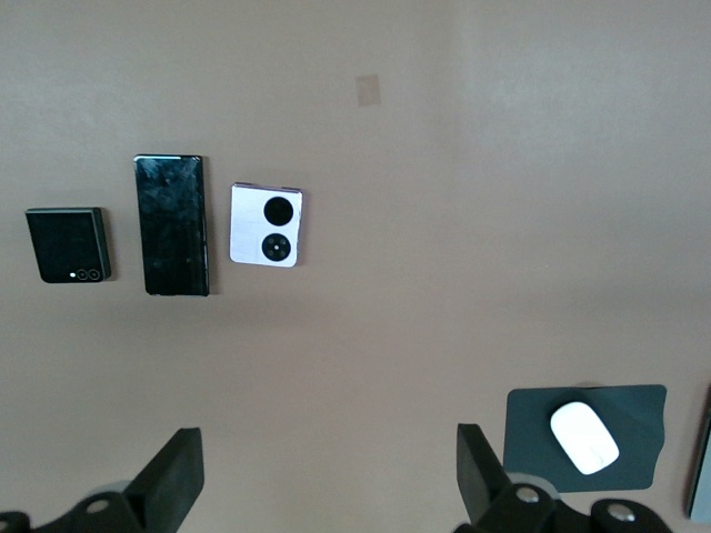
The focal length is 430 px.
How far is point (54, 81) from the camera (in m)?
0.439
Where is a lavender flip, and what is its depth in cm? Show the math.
Position in the image: (268, 225)
Edges: (261, 264), (268, 188)
Size in pixels = √((268 - 261)² + (264 - 188)²) = 76 px
Real size ≈ 8.5 cm
Distance from the camera = focal length · real size / size in pixels = 430 · 8.5 / 76 = 48.1 cm
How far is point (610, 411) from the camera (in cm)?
55.2
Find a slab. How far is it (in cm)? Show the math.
Position in the image: (172, 225)
Edges: (168, 156), (176, 294)
Size in pixels = √((176 - 168)² + (294 - 156)²) = 138 px
Real size ≈ 15.4 cm
Distance from the camera = focal length · real size / size in pixels = 430 · 15.4 / 138 = 48.0 cm
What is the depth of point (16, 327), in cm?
51.1
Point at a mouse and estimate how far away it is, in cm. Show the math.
Position in the image: (586, 436)
Edges: (563, 450), (603, 423)
Size in pixels = √((603 - 563)² + (450 - 423)²) = 48 px
Real size ≈ 6.0 cm
Distance from the camera = focal length · real size / size in pixels = 430 · 6.0 / 48 = 53.8 cm
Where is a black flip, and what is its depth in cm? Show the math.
Position in the image: (67, 245)
Edges: (66, 207), (69, 282)
Size in pixels = √((69 - 66)² + (282 - 207)²) = 75 px
Real size ≈ 8.6 cm
Distance from the camera = focal length · real size / size in pixels = 430 · 8.6 / 75 = 49.3 cm
